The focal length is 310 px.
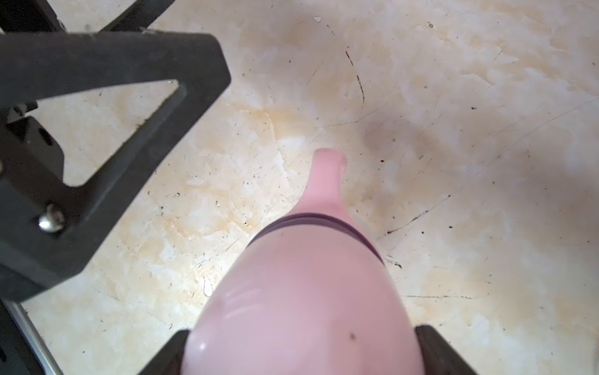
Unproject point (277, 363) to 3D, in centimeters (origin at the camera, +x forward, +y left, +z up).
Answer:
(7.3, 0.5, -3.8)

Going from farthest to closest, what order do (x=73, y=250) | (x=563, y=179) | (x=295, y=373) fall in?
(x=563, y=179) > (x=73, y=250) > (x=295, y=373)

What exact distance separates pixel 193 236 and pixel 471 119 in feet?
0.854

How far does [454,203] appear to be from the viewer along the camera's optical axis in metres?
0.250

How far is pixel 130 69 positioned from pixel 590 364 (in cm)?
33.0

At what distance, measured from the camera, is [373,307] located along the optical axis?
85mm

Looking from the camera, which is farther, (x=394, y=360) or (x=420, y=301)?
(x=420, y=301)

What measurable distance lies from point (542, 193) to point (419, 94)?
119 millimetres

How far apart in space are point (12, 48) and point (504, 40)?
31.2cm

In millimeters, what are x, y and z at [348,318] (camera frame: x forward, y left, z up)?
(80, -13, -31)

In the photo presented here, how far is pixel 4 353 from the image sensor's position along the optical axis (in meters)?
0.296

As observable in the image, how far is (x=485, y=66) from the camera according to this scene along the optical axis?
0.836ft

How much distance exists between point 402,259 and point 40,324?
34.9cm

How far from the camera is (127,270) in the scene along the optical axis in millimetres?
295

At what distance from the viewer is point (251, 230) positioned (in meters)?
0.276

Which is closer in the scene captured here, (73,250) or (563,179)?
(73,250)

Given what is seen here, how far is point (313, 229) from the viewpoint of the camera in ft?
0.336

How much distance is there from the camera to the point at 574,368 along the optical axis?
22.6 centimetres

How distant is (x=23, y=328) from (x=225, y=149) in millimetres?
259

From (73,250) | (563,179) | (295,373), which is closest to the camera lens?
(295,373)

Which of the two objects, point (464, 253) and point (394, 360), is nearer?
point (394, 360)

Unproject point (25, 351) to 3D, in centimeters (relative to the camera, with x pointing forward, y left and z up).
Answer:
(29.8, 26.2, -14.6)

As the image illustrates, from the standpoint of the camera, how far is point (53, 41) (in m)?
0.072
